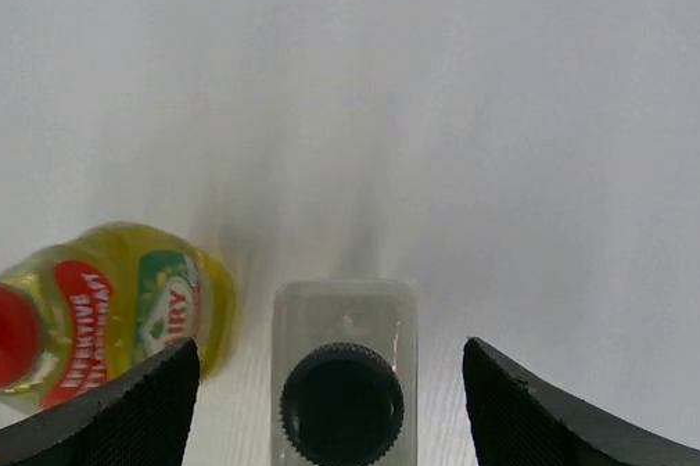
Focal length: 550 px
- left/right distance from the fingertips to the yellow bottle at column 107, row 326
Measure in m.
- left 0.074 meters
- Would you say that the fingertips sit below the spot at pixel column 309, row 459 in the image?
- no
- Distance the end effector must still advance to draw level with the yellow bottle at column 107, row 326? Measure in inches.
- approximately 0.9 inches
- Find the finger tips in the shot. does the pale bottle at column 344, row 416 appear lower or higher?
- lower
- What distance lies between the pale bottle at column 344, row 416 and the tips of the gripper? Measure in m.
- approximately 0.019 meters
